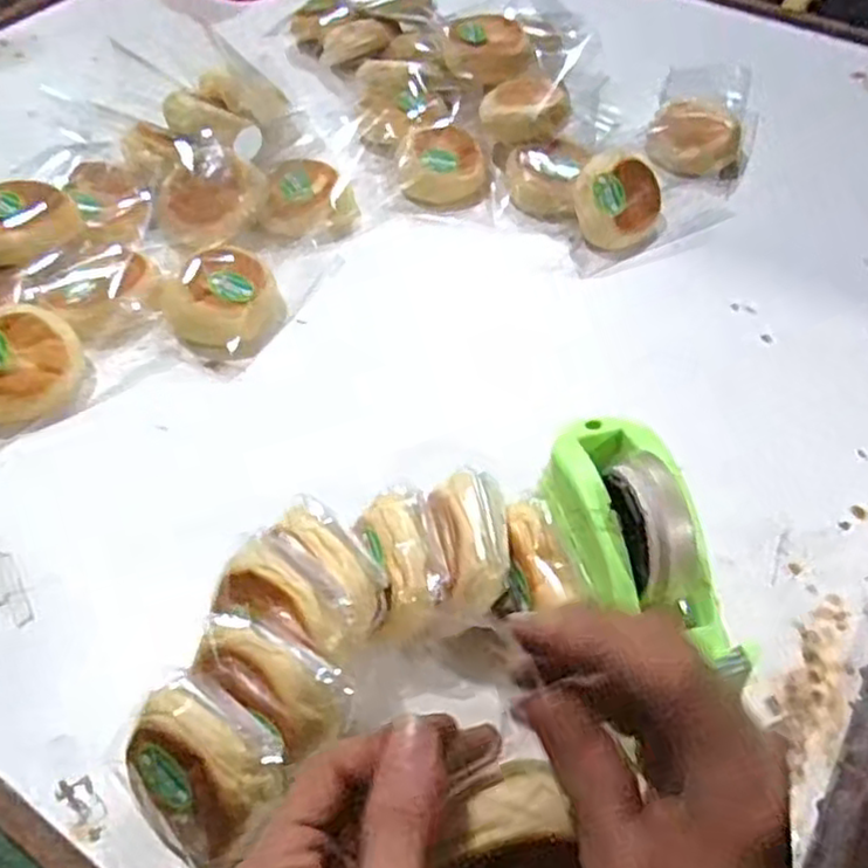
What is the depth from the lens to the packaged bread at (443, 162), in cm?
80.7
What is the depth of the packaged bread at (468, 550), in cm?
47.5
